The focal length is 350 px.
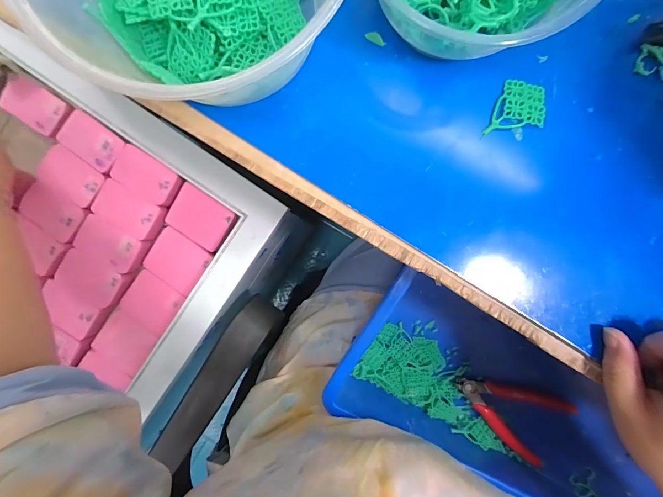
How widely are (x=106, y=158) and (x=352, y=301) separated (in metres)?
0.341

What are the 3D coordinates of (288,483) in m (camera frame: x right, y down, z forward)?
(-0.027, 0.151, 0.221)

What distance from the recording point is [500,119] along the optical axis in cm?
22.3

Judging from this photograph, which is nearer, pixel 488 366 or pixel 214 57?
pixel 214 57

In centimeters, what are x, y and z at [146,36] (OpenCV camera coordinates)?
(-11.7, -13.4, 22.2)

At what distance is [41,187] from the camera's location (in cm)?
40.7

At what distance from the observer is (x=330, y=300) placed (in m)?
0.466

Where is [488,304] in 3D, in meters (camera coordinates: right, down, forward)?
(0.105, 0.038, 0.231)

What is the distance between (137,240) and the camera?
405mm

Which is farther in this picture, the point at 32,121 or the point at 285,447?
the point at 32,121

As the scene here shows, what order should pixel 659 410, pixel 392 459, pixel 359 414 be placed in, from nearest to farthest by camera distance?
pixel 659 410
pixel 392 459
pixel 359 414

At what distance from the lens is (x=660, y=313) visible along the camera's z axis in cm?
22.5

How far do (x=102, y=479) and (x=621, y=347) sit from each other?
12.32 inches

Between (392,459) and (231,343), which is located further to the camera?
(231,343)

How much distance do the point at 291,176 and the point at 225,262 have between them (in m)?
0.194

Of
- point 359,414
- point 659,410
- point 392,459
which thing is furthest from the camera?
point 359,414

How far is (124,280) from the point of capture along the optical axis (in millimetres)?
411

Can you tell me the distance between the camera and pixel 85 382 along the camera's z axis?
0.894 ft

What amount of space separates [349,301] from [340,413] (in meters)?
0.152

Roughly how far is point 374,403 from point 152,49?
14.13 inches

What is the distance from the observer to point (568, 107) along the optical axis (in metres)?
0.228

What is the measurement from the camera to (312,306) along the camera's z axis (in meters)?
0.476

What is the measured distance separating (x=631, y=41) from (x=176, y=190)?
42.1 cm
